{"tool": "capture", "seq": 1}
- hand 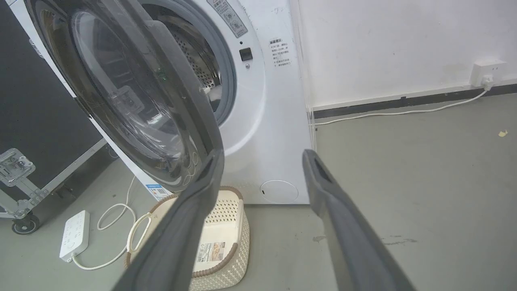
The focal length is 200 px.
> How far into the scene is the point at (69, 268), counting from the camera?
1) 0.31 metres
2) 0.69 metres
2) 0.69 metres
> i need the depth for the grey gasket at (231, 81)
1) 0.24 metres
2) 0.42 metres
2) 0.42 metres
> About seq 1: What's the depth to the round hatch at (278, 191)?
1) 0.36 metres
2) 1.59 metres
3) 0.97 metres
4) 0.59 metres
4) 0.59 metres
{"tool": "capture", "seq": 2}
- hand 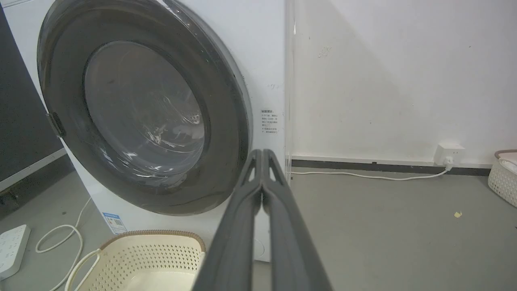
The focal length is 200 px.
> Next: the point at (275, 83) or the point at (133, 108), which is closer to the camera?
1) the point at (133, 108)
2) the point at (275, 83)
2) the point at (275, 83)
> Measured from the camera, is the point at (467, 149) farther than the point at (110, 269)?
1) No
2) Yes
2) Yes
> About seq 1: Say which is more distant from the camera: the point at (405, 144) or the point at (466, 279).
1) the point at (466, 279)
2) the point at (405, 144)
2) the point at (405, 144)
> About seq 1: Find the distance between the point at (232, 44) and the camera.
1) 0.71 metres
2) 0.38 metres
2) 0.38 metres
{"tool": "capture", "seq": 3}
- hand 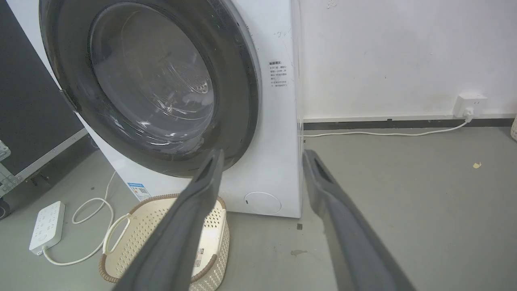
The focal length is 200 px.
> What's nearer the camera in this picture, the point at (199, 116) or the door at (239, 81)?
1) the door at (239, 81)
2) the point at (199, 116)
1) the door at (239, 81)
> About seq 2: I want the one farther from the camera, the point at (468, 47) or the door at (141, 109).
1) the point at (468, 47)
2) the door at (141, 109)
1) the point at (468, 47)
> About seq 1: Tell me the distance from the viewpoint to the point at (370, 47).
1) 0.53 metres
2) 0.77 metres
2) 0.77 metres
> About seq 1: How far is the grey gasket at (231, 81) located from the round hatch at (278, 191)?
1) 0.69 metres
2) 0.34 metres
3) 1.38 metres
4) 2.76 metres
2) 0.34 metres
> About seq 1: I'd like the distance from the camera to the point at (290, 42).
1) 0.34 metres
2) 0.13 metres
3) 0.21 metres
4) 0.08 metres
1) 0.34 metres
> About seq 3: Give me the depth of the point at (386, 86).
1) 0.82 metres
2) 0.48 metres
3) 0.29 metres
1) 0.82 metres
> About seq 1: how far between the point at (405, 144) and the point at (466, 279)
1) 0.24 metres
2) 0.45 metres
2) 0.45 metres
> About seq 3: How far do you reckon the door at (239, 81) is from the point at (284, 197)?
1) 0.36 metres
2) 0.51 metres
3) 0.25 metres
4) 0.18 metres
1) 0.36 metres
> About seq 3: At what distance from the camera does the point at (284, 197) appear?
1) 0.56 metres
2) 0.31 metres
1) 0.56 metres
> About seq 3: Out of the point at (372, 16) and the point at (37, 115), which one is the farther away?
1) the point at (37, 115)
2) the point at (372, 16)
1) the point at (37, 115)
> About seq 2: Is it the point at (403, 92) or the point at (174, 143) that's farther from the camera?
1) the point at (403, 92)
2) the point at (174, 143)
1) the point at (403, 92)
